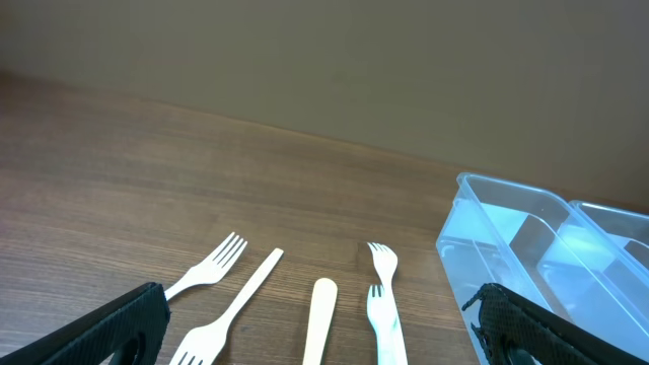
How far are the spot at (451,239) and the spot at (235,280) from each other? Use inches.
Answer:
10
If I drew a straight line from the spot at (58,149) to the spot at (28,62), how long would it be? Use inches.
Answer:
10
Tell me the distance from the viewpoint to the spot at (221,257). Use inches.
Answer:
13
